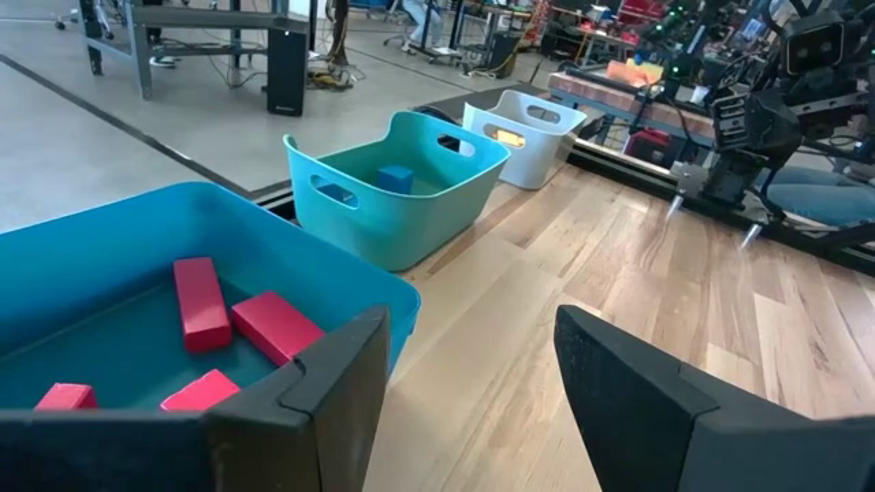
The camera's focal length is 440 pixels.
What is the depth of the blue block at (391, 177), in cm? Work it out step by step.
Physical size ≈ 3.5 cm
Endpoints: (378, 176), (412, 181)
Size in the image = √((412 - 378)² + (181 - 176)²) = 34 px
Depth = focal length · physical size / size in the image = 440 · 3.5 / 34 = 45.3 cm
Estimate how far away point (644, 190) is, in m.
0.67
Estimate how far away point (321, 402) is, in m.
0.06
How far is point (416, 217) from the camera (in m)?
0.32
